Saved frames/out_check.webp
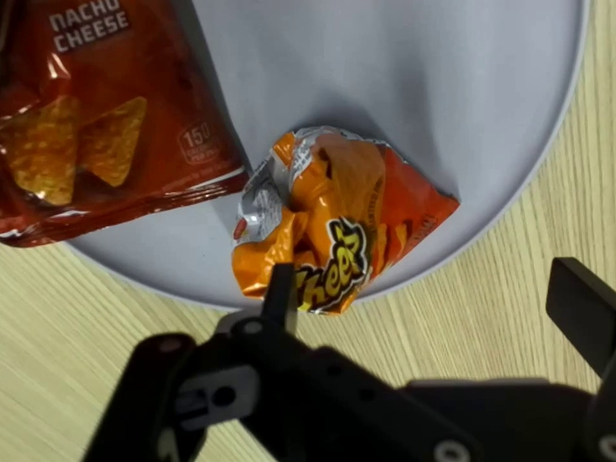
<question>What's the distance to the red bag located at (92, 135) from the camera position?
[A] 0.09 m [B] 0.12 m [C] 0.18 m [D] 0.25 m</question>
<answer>C</answer>
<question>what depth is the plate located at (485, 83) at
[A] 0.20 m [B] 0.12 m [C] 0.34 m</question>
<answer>A</answer>
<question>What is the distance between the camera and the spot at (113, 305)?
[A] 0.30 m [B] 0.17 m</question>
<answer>A</answer>
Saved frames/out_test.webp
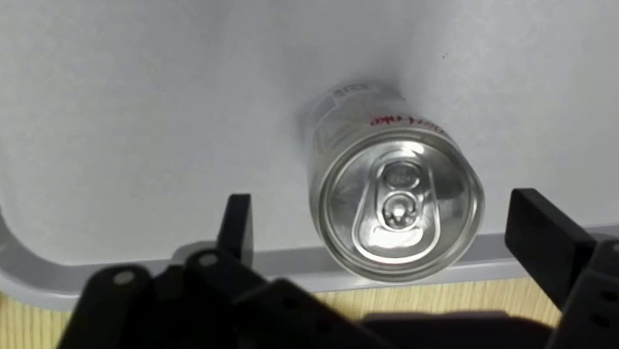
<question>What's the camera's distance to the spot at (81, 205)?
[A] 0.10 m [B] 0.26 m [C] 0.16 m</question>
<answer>B</answer>
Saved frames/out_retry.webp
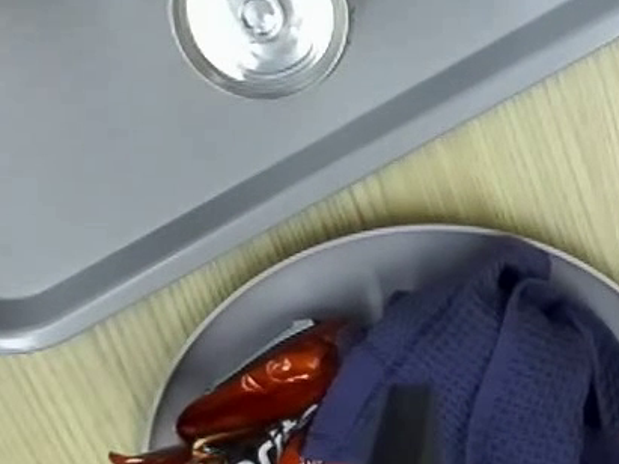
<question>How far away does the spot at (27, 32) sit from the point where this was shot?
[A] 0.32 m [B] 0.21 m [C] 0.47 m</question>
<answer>C</answer>
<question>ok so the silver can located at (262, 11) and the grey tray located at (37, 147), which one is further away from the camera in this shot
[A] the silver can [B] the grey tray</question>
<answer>B</answer>
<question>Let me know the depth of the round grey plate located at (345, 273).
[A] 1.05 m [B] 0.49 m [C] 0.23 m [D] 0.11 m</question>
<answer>B</answer>
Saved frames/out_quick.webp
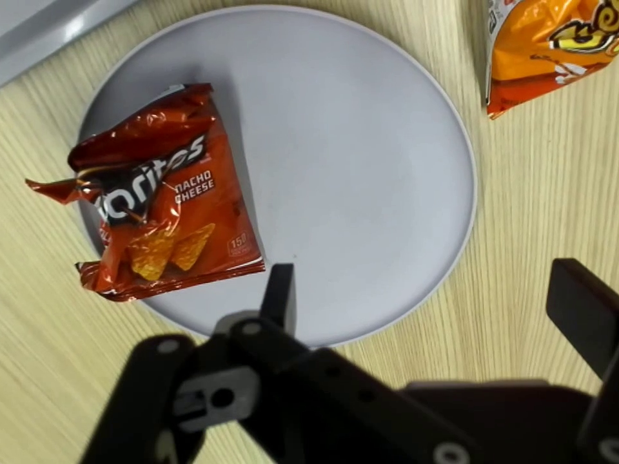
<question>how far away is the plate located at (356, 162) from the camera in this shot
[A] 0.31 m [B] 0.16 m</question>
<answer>A</answer>
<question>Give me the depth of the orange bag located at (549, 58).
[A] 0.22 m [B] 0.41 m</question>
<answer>A</answer>
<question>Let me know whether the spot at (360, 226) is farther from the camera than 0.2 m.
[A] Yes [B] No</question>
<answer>A</answer>
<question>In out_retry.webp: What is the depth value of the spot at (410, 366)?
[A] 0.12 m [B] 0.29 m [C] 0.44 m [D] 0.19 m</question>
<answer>C</answer>
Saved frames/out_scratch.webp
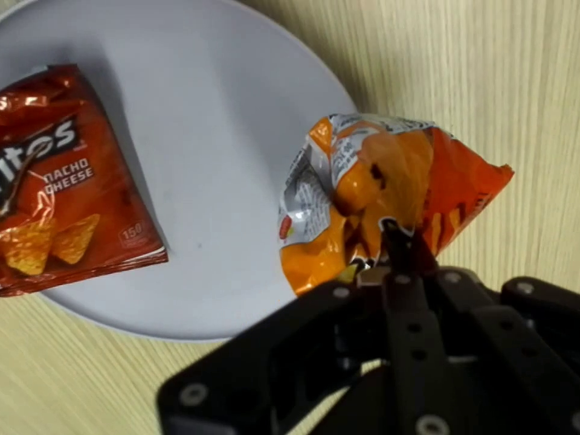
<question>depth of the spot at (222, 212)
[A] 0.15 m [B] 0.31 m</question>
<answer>B</answer>
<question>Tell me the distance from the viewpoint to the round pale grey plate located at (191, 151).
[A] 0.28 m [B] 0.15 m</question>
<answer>A</answer>
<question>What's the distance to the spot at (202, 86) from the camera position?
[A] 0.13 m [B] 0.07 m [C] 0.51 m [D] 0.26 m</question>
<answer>D</answer>
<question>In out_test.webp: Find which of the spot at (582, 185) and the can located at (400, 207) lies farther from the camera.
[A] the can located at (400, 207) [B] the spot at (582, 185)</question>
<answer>B</answer>
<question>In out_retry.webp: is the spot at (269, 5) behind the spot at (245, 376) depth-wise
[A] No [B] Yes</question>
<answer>A</answer>
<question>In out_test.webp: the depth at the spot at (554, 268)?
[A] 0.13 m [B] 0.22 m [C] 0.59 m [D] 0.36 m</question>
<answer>A</answer>
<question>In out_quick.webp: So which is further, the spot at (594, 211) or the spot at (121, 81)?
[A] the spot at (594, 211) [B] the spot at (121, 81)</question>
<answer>A</answer>
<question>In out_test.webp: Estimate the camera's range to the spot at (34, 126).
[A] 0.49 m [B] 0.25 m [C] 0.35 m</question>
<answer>B</answer>
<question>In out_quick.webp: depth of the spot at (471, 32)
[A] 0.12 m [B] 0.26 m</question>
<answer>B</answer>
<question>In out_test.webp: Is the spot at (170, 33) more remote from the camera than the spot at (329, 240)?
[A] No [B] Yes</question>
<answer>B</answer>
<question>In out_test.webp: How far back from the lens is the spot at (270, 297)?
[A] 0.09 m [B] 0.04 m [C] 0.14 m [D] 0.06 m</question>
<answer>A</answer>
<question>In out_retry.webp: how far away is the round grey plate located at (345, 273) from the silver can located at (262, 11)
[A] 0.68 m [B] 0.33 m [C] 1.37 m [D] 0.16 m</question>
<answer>D</answer>
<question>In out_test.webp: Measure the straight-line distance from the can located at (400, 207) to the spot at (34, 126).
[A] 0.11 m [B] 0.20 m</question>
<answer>B</answer>
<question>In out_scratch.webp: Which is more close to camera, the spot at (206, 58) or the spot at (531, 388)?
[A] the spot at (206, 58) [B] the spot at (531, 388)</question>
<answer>B</answer>
